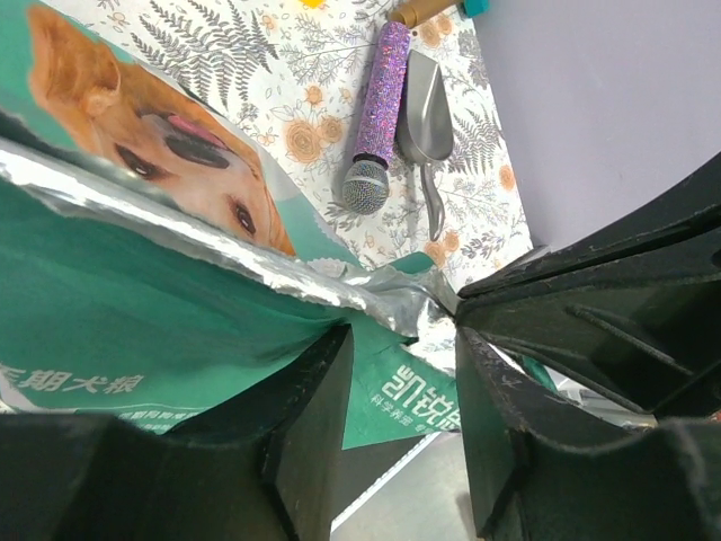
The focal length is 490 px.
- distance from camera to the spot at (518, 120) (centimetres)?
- 76.3 cm
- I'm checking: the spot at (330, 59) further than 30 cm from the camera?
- Yes
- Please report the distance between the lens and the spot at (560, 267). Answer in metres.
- 0.147 m
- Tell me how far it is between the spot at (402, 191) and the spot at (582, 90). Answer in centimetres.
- 32.6 cm
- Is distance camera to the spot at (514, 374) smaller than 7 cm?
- No
